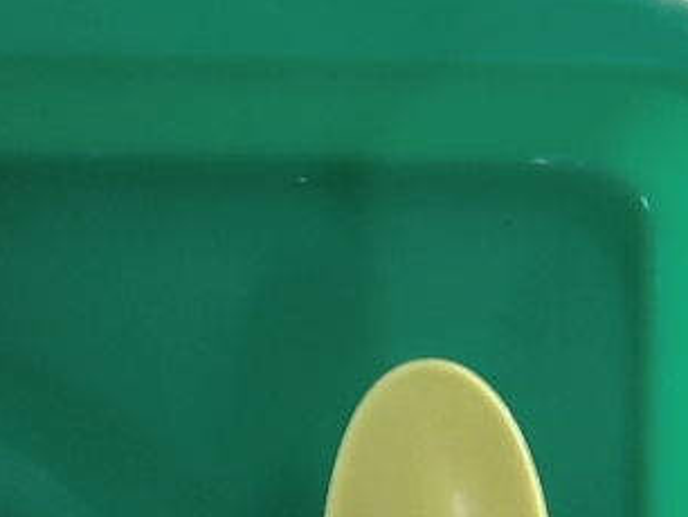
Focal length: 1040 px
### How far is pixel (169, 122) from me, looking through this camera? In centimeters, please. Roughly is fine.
17

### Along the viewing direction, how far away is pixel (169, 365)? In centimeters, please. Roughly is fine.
18

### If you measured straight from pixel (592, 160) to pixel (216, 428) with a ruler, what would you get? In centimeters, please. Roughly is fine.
8

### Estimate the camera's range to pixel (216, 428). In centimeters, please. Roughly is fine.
18

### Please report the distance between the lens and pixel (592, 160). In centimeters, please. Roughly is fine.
18

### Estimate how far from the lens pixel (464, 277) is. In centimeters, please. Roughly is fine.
18

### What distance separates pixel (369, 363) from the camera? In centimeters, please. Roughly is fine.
18

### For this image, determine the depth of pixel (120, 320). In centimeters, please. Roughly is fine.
18

